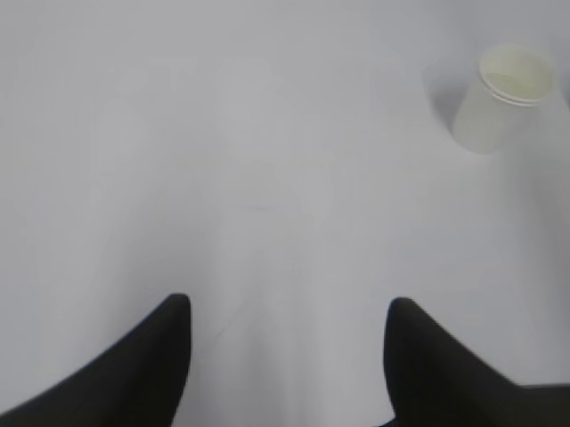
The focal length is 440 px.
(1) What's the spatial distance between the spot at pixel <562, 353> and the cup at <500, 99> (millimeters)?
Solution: 213 mm
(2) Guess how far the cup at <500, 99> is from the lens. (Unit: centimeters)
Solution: 38.6 cm
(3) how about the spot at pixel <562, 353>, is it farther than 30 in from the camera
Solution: No
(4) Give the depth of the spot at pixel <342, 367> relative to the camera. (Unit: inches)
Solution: 12.5 in
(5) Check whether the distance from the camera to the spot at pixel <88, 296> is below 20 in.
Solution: Yes
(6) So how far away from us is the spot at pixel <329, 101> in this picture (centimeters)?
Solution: 46.6 cm
